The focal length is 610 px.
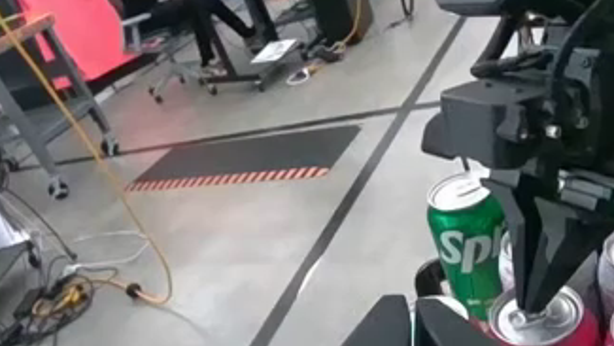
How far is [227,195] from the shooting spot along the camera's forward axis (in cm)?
308.4

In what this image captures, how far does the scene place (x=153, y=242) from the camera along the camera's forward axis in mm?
2948

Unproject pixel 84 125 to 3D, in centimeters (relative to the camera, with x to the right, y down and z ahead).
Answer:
(-165.7, -34.5, 474.4)

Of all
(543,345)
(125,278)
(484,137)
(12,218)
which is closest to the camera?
(484,137)

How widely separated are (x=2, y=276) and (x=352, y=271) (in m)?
1.828

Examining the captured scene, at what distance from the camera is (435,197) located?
19.29 inches

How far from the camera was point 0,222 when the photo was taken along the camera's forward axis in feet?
10.708

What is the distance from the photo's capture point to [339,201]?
263.2 cm

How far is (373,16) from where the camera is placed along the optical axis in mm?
4774

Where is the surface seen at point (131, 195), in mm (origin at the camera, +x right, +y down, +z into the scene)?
(-985, 133, 3540)

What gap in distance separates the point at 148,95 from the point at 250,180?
2.467 meters

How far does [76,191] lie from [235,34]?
185.2 centimetres

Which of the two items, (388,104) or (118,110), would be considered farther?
(118,110)

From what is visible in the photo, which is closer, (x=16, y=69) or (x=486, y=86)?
(x=486, y=86)

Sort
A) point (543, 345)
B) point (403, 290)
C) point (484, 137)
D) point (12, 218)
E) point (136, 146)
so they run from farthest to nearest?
point (136, 146), point (12, 218), point (403, 290), point (543, 345), point (484, 137)

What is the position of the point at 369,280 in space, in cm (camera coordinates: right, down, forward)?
(21.6, 37.1, 208.0)

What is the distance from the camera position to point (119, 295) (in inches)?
104.91

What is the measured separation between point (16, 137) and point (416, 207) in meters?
3.274

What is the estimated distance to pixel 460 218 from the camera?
46.4cm

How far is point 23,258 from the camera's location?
10.765 ft

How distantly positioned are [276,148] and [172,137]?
1.063 m

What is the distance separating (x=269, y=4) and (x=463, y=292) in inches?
188.63

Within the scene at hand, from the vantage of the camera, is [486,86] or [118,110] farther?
[118,110]
